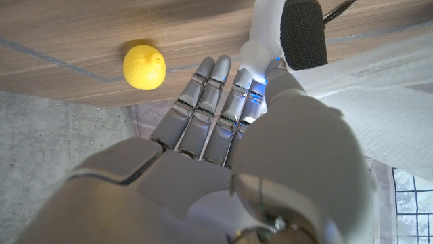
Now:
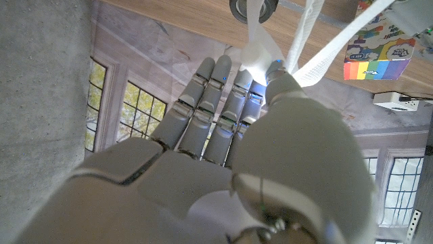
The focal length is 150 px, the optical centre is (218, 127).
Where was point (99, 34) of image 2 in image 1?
[141, 132]
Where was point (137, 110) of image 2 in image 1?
hidden
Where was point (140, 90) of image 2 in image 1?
hidden
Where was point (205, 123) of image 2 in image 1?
moved
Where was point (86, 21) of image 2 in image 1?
[129, 120]
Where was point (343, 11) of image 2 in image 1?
[420, 16]
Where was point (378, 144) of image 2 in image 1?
out of view
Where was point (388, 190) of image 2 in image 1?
out of view
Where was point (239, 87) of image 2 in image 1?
moved
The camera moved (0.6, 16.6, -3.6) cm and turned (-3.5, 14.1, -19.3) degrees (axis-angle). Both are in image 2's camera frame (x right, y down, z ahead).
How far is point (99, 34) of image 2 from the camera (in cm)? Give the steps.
Match in image 1: (141, 132)
Lens distortion: small, but non-square pixels can throw off triangulation
Depth by eye ≈ 54.0 cm
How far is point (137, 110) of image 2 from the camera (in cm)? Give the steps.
Match in image 1: hidden, so can't triangulate
Depth by eye ≈ 57.0 cm
